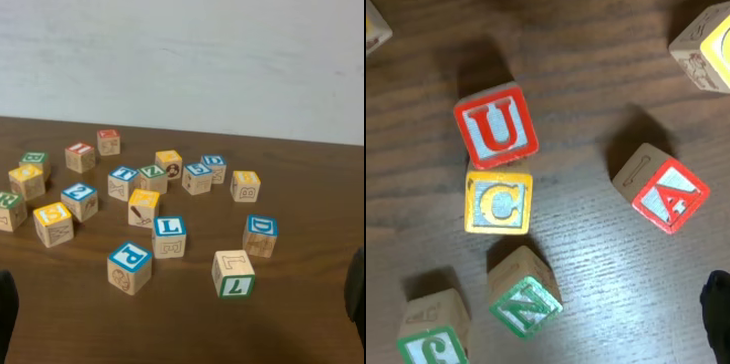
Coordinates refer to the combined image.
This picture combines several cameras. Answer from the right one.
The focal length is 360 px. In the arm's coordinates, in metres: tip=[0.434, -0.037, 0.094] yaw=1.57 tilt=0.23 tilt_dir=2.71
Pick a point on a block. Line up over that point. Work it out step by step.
Block: pixel (664, 187)
Going straight down, the gripper lands at: (509, 201)
Offset right in the image ≈ 0.073 m
Offset up in the image ≈ 0.006 m
Image right, in the arm's axes = (cos(yaw), sin(yaw)) = (cos(1.57), sin(1.57)) = (0.001, 1.000)
Image up, in the arm's axes = (-sin(yaw), cos(yaw)) = (-1.000, 0.001)
Move = offset right · image right + offset up · image up = 0.073 · (0.001, 1.000) + 0.006 · (-1.000, 0.001) = (-0.006, 0.073) m
Goal = tip + move = (0.434, -0.037) + (-0.006, 0.073) = (0.428, 0.036) m
Length of the move = √((-0.006)² + 0.073²) = 0.073 m
Lined up to begin with (within 0.02 m)? 0.073 ≥ 0.02, so no
